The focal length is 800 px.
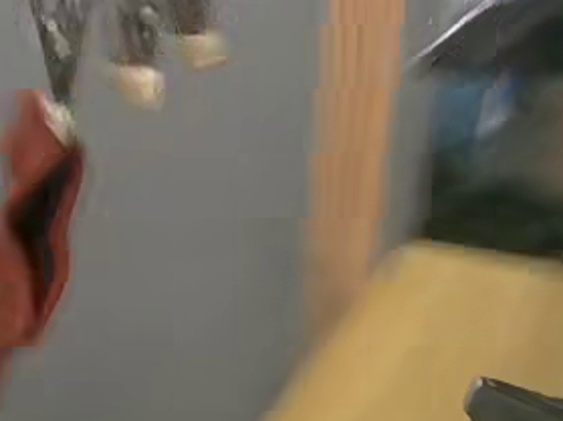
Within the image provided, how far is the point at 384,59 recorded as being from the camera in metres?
0.513

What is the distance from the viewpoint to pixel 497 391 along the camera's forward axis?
0.351 ft

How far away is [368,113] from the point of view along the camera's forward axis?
0.523 m

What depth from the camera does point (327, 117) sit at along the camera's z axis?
0.536 meters

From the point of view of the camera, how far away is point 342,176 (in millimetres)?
546

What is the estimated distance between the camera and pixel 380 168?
0.545m
